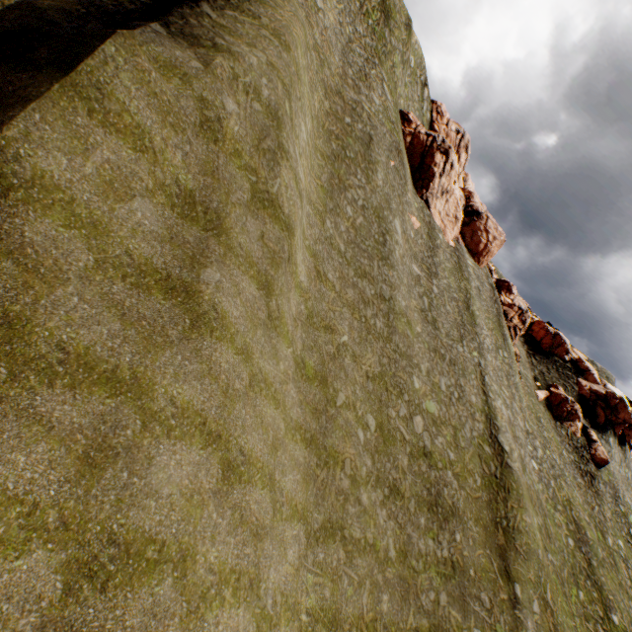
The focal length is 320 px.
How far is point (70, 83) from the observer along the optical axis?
894 cm

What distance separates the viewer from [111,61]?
9773 mm

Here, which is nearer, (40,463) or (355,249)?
(40,463)

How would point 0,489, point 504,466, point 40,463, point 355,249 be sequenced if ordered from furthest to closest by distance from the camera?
point 504,466, point 355,249, point 40,463, point 0,489

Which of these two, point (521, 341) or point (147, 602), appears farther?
point (521, 341)

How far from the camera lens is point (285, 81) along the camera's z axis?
17219mm

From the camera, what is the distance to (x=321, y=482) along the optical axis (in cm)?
1589

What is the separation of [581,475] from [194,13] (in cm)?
6552

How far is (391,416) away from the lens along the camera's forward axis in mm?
22359

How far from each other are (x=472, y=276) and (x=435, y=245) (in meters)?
9.07

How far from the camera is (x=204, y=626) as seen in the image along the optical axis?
27.1 feet

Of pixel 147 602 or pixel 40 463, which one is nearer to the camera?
pixel 40 463

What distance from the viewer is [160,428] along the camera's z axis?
8625 mm

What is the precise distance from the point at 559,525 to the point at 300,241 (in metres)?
43.0

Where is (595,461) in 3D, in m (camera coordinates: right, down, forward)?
(42.47, 22.10, 47.94)

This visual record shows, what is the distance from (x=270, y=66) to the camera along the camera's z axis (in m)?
16.2

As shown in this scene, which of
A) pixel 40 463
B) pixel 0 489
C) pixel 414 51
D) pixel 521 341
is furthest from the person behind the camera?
pixel 521 341

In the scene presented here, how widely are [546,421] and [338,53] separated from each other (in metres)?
55.5

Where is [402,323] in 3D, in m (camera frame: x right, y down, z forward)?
(7.35, 0.63, 26.89)

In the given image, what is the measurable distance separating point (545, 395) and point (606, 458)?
11.5 metres

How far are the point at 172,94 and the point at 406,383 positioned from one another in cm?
2246

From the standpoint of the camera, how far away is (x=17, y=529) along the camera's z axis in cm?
612

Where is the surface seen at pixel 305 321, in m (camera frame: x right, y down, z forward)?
(-0.58, 0.31, 17.75)
